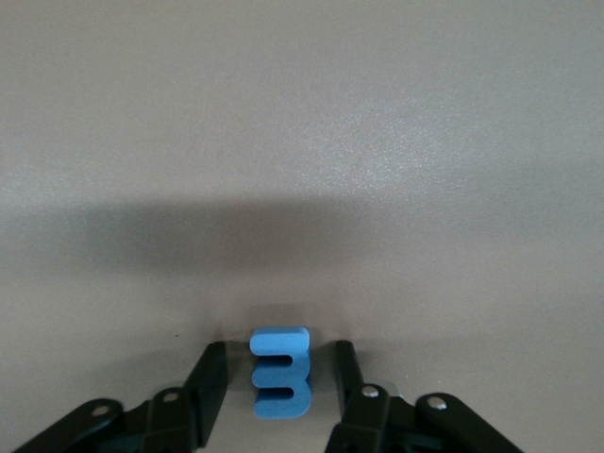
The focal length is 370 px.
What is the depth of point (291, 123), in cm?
14.5
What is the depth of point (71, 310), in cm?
15.0
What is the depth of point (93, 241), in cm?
14.8
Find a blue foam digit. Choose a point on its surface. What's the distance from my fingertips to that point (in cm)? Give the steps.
Where the fingertips would meet: at (280, 360), depth ≈ 16.4 cm
Blue foam digit: at (281, 372), depth ≈ 14.5 cm
Ahead = object depth - fingertip depth = 14.5 - 16.4 = -1.9 cm
Right of the fingertips ≈ 0.2 cm
Down from the fingertips ≈ -0.2 cm
Distance = √(ahead² + right² + down²) = √((-1.9)² + 0.2² + (-0.2)²) = 1.9 cm
